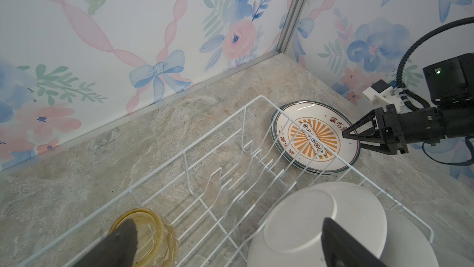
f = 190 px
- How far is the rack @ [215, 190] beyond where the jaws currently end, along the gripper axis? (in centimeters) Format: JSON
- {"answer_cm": 21.6}
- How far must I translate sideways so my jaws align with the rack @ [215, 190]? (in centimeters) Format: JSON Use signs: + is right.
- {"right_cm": -2.3}
